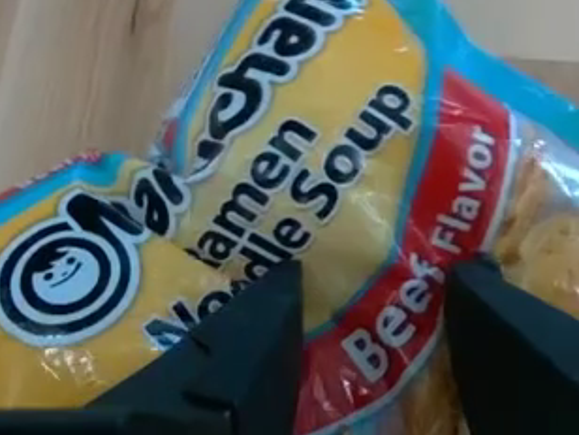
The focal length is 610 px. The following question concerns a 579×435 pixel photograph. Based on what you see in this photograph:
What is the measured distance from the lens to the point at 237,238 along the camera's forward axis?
0.105m

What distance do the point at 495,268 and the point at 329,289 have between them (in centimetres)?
2.9

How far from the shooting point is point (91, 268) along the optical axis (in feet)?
0.338

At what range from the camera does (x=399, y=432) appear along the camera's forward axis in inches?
4.06

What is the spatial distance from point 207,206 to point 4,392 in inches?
1.69

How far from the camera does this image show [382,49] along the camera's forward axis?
0.105m

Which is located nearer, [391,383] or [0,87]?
[391,383]

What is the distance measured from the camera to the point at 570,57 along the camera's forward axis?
129mm

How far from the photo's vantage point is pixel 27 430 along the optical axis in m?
0.036

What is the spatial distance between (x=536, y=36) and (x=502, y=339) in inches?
3.17

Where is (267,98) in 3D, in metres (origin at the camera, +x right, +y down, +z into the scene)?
(-0.004, -0.021, 0.106)

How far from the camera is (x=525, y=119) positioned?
10.6 cm

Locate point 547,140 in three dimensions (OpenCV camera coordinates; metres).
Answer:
(0.046, -0.014, 0.105)

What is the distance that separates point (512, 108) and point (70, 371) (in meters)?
0.087

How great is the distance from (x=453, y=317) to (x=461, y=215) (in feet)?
0.057

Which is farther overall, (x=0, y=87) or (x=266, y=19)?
(x=0, y=87)

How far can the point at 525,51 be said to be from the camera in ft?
0.427

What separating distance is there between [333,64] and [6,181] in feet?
0.264

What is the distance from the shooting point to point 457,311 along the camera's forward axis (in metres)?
0.096

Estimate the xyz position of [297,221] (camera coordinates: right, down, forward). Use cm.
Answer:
(0.2, 0.1, 10.3)
